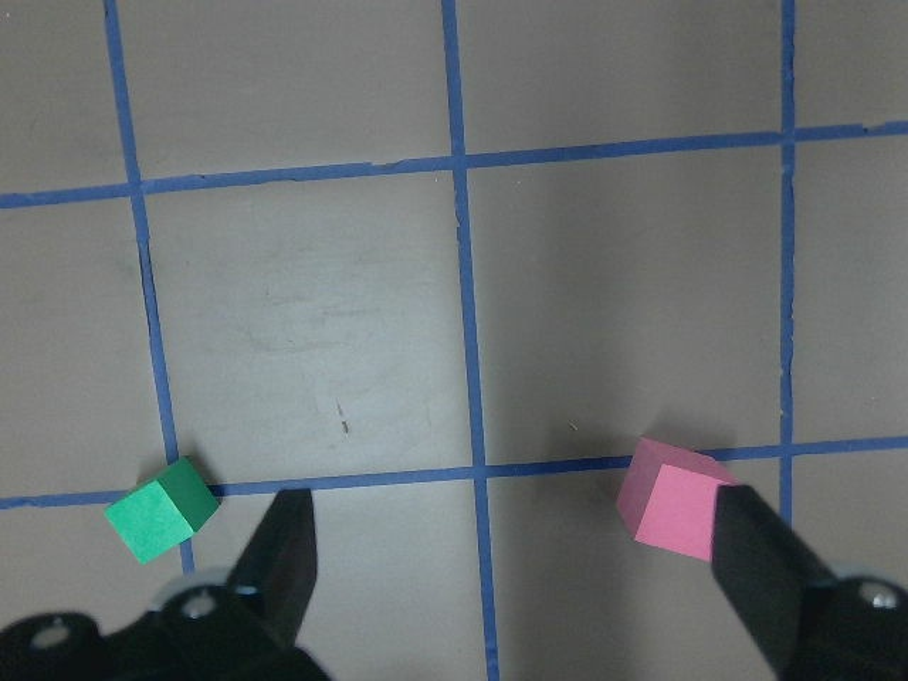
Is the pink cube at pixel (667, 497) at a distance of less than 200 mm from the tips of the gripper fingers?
Nope.
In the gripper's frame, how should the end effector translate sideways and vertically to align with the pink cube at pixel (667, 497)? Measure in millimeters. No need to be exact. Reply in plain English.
To line the gripper up with the pink cube at pixel (667, 497) in its own frame, it should move 121 mm to the right and 130 mm down.
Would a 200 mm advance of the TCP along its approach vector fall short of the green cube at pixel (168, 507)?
Yep.
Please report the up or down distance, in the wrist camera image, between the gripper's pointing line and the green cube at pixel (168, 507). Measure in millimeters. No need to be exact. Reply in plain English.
The vertical component of the green cube at pixel (168, 507)'s offset from the gripper axis, in the wrist image, is 143 mm down.
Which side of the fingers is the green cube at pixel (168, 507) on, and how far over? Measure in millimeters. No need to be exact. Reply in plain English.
The lateral offset of the green cube at pixel (168, 507) from the gripper fingertips is 228 mm to the left.
